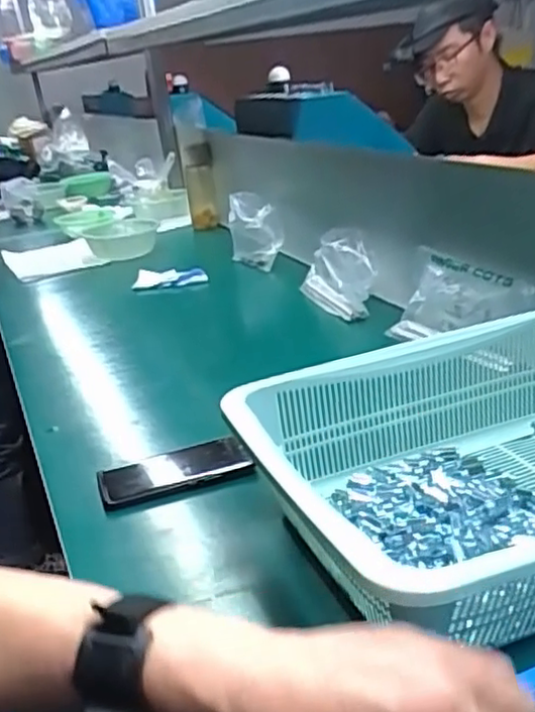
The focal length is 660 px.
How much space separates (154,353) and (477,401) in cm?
99.8

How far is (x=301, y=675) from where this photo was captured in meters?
0.270

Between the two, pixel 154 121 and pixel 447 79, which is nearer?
pixel 447 79

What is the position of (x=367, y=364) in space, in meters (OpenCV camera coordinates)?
(0.095, 0.017, 0.648)

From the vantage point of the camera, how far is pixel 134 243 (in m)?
1.615

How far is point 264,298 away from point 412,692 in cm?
118.9

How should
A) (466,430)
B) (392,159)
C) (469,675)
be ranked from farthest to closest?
1. (392,159)
2. (466,430)
3. (469,675)

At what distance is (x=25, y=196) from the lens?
7.397ft

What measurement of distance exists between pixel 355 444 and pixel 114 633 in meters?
0.403

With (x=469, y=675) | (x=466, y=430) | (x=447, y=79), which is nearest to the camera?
(x=469, y=675)

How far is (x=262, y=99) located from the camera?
1670 millimetres

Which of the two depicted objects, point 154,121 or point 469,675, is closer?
point 469,675

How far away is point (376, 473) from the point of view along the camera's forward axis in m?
0.660

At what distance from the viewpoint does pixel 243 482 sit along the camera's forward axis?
681 millimetres

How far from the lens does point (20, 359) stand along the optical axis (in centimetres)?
110.3

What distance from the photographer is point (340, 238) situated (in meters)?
1.221

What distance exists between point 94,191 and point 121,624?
89.77 inches

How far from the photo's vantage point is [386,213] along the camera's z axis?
128.8 cm

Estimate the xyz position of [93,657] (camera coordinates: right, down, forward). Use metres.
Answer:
(-0.083, 0.143, 0.286)

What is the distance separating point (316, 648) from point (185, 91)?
213.2 cm

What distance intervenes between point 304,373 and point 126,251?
41.89 inches

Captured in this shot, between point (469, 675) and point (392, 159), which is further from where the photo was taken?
point (392, 159)

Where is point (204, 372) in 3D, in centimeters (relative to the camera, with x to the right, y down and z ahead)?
(-15.0, 6.0, 157.5)
